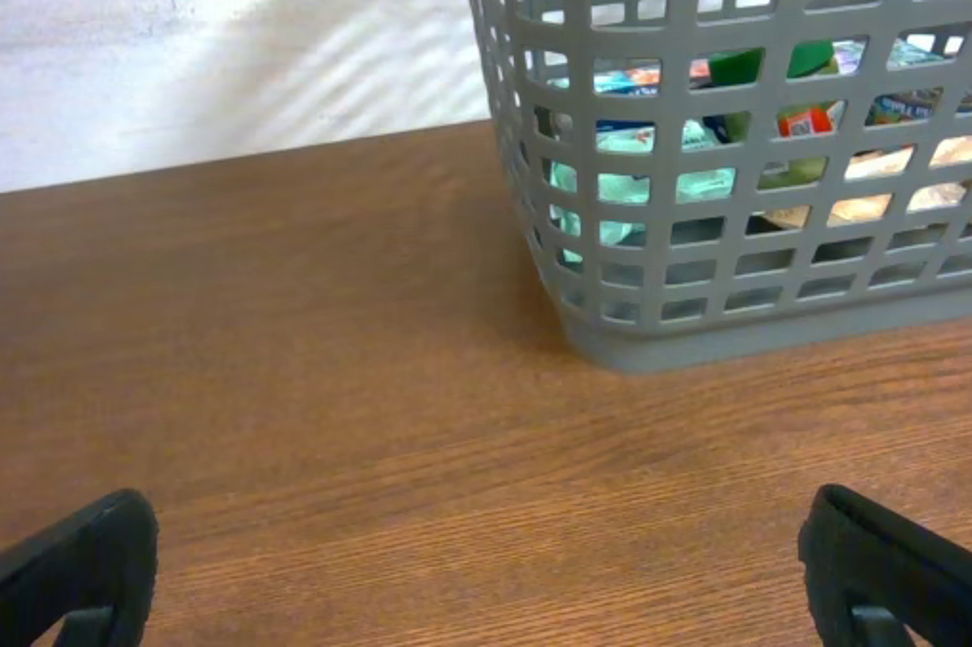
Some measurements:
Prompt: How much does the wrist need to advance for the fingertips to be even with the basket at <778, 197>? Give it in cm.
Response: 17.7

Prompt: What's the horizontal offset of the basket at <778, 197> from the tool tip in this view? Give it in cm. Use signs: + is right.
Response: +11.3

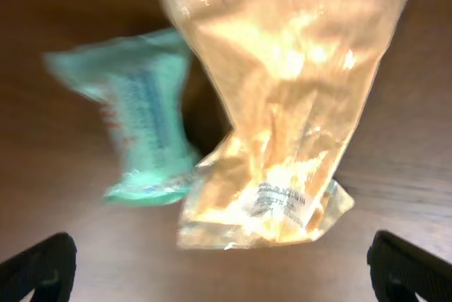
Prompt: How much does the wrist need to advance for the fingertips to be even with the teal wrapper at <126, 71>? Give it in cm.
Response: 9.9

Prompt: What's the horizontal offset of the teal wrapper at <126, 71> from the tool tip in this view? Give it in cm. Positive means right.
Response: -6.3

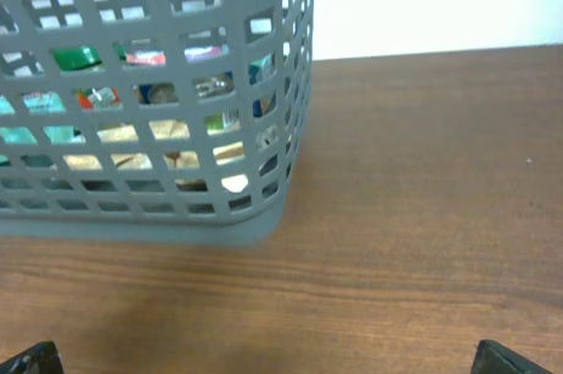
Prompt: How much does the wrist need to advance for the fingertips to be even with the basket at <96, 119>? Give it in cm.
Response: 15.9

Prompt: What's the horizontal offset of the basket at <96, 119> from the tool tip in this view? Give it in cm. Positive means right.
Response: -10.2

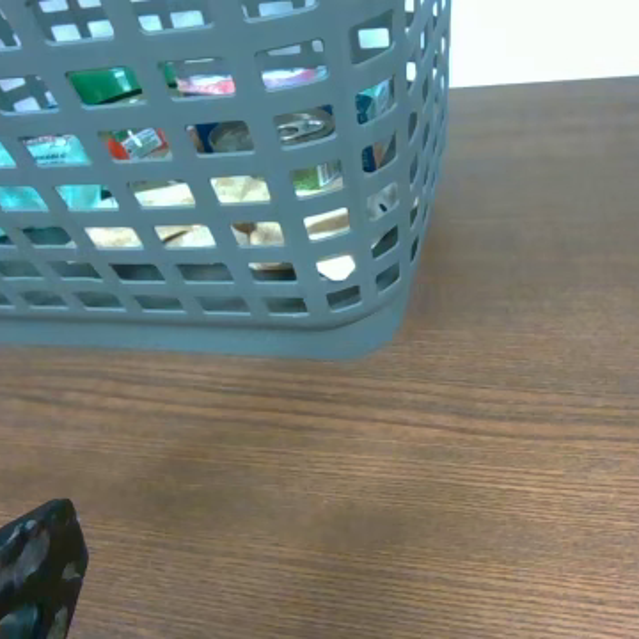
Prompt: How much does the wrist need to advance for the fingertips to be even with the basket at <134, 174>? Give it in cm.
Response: 16.1

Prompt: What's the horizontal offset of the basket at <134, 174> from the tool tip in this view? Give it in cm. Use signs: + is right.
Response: -10.3

